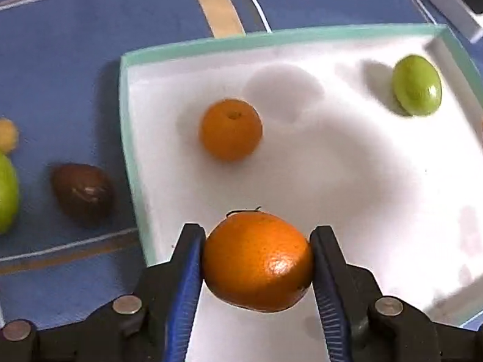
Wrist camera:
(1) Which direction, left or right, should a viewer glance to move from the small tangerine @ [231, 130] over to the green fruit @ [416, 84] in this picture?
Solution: right
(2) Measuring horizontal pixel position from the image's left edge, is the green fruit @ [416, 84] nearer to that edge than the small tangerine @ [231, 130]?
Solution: no
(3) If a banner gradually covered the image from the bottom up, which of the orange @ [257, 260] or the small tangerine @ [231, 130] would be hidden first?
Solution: the orange
